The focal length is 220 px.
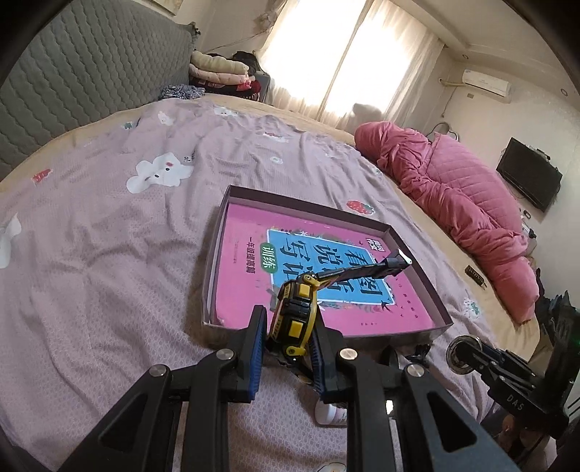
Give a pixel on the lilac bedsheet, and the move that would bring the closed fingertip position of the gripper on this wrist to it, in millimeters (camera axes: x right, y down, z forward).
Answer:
(109, 254), offset (-192, -34, 52)

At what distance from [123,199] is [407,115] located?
11.337 ft

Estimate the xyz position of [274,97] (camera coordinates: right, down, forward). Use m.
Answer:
(-0.157, -1.895, 2.221)

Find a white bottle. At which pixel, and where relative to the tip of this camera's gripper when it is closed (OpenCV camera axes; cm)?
[332,414], offset (3.4, 8.7, 0.5)

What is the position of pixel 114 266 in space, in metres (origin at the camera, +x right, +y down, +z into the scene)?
(-0.178, 0.013, 0.177)

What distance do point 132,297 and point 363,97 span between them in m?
3.155

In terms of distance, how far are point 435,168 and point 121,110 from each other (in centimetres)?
133.1

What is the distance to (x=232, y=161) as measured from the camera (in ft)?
1.435

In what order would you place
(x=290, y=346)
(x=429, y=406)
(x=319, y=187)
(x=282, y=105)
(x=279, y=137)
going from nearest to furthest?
(x=429, y=406), (x=290, y=346), (x=319, y=187), (x=279, y=137), (x=282, y=105)

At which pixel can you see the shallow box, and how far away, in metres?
(218, 232), 0.225 metres

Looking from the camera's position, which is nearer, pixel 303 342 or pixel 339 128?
pixel 303 342

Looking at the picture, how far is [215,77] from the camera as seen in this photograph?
4.096 feet

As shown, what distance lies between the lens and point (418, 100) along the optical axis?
2193mm

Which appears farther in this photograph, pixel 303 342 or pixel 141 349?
pixel 141 349

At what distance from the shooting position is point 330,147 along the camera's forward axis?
79.0 centimetres

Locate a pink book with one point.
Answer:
(326, 283)

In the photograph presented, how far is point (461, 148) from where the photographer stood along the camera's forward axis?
30.14 inches

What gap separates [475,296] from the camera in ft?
1.326

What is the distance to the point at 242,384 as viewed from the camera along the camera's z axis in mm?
65

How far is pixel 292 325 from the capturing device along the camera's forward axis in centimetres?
9.2

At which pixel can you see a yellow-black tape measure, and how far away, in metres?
(294,316), 0.095 metres

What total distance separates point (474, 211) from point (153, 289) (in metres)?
0.944
